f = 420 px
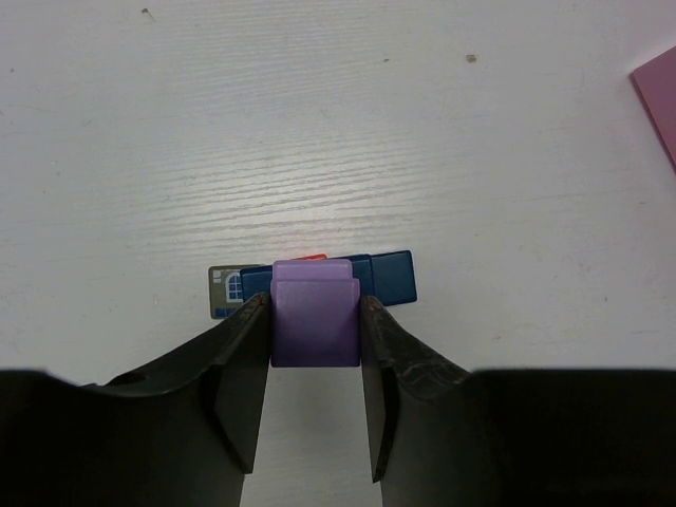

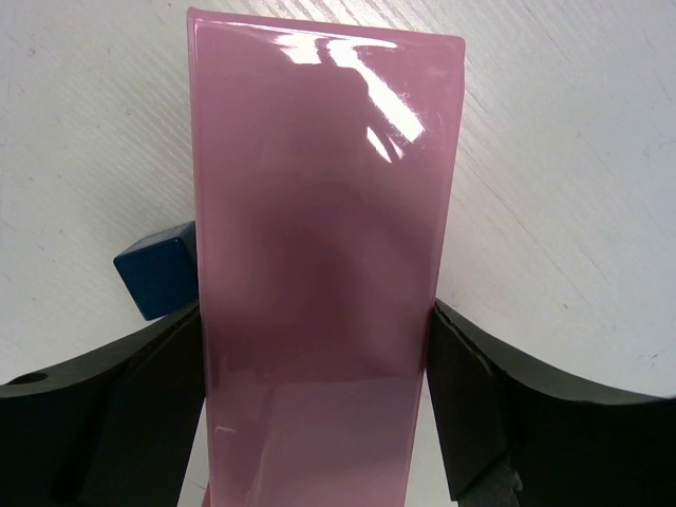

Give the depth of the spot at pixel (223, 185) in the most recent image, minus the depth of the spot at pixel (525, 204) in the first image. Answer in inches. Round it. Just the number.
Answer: -6
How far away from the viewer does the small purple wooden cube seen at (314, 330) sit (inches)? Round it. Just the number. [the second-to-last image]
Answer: 6
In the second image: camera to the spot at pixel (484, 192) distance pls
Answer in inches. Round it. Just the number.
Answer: 7
